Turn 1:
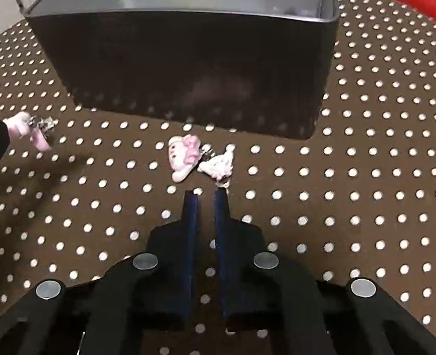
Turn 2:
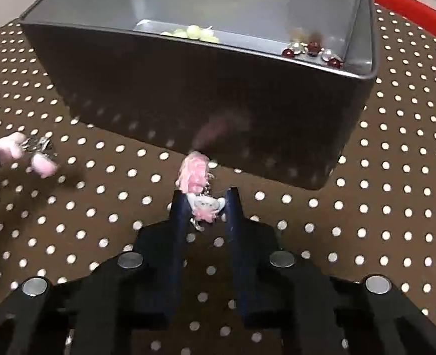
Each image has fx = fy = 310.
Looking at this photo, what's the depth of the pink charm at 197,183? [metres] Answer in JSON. {"estimate_m": 0.130}
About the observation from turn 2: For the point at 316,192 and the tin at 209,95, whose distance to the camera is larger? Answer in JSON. {"estimate": "point at 316,192"}
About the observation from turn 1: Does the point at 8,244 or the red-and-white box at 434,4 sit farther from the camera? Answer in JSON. {"estimate": "red-and-white box at 434,4"}
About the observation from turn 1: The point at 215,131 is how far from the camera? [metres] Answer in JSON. {"estimate_m": 0.156}
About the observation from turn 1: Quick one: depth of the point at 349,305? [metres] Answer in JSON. {"estimate_m": 0.068}
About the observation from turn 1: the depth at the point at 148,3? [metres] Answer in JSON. {"estimate_m": 0.196}
